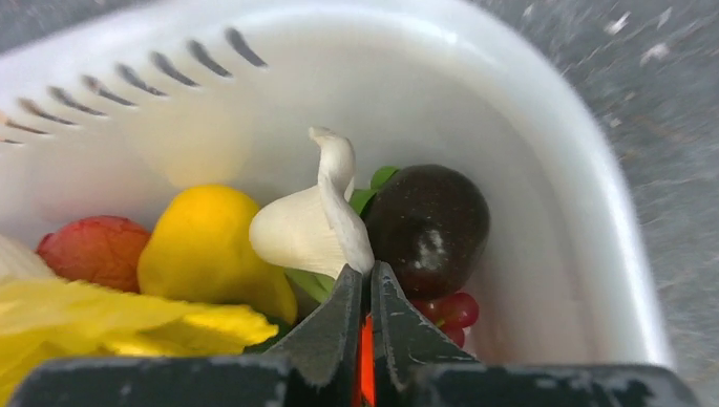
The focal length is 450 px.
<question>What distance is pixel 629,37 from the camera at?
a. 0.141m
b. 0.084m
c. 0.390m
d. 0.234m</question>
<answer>d</answer>
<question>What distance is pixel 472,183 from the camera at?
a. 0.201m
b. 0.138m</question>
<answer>a</answer>
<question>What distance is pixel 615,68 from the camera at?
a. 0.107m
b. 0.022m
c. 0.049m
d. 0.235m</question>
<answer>d</answer>
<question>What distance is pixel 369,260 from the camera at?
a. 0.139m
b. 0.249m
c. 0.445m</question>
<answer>a</answer>
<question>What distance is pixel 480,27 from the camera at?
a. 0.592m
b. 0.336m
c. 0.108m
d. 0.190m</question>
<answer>c</answer>
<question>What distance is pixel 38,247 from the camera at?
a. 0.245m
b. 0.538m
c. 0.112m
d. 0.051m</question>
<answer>a</answer>
